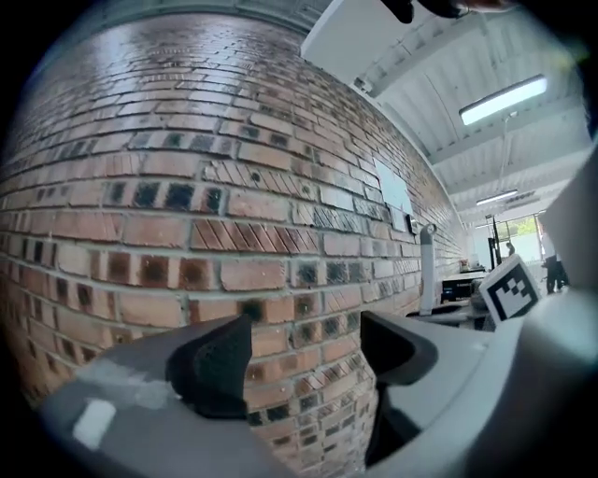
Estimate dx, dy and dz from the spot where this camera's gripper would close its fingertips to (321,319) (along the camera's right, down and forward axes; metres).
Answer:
(0.029, 0.104, 0.160)

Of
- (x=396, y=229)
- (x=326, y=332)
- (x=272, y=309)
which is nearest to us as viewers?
(x=272, y=309)

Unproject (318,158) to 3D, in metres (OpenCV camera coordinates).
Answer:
(0.039, -0.231, 0.347)

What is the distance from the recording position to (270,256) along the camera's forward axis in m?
0.245

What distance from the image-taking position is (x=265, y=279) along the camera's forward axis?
0.234 m

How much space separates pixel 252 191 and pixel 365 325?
26.4cm

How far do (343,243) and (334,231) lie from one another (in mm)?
37

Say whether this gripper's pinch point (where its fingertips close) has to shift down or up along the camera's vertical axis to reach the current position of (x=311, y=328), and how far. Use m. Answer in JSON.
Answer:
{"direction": "down", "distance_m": 0.115}

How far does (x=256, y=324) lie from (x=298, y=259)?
0.457 ft

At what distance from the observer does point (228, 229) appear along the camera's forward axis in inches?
8.61

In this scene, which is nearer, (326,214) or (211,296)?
(211,296)

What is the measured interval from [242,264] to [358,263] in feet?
0.889

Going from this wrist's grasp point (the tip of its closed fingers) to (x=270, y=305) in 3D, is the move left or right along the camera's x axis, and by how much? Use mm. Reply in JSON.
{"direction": "left", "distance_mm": 65}

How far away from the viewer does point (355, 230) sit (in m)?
0.362

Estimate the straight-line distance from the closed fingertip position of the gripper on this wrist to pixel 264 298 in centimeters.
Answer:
14.4

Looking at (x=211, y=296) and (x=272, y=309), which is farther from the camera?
(x=272, y=309)

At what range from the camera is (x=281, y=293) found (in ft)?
0.796

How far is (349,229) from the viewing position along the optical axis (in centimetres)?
35.2

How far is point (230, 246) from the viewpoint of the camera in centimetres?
21.6

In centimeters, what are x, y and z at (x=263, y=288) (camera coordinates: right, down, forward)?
(-6.7, 7.6, 22.9)

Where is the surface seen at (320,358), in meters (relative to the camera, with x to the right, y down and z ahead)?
(0.037, 0.244, 0.251)

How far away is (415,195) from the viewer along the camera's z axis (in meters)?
0.693

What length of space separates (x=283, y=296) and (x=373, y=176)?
50.7 centimetres

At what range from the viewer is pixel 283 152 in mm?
297

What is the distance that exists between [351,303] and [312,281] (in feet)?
0.410

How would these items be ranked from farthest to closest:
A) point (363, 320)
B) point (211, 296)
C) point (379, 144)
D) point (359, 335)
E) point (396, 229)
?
point (379, 144), point (396, 229), point (359, 335), point (211, 296), point (363, 320)
